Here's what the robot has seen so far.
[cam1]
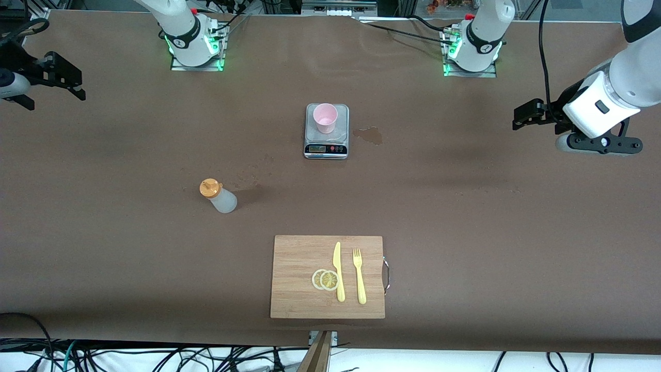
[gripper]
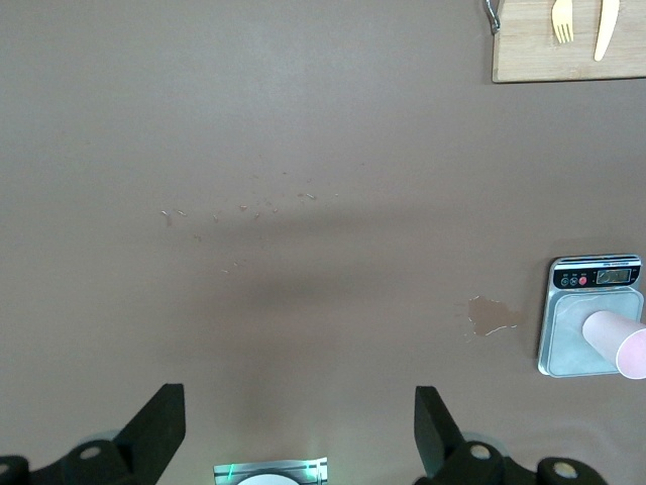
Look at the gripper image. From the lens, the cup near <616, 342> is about 53 centimetres away.
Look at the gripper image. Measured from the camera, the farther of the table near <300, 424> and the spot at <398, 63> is the table near <300, 424>.
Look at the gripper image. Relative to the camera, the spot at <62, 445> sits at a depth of 63 centimetres.
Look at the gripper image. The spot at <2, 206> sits 52 centimetres from the camera.
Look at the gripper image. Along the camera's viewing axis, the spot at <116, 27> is 48 centimetres out.
